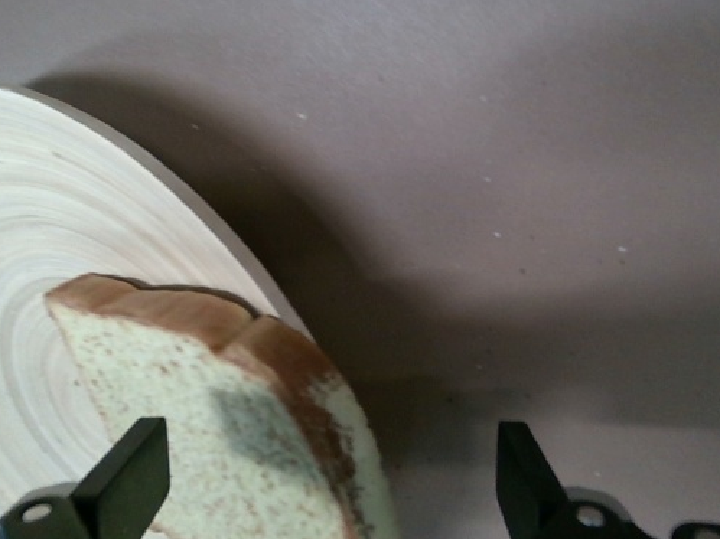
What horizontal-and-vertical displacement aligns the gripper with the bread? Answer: To aim the arm at the bread, jog it 1.6 cm left and 1.2 cm down.
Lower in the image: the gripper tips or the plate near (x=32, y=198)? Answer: The gripper tips are lower in the image.
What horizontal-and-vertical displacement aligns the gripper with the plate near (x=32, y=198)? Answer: To aim the arm at the plate, jog it 11.9 cm left and 6.6 cm up.
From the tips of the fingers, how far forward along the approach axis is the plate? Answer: The forward offset of the plate from the gripper's fingertips along the gripper's pointing direction is 5.7 cm.
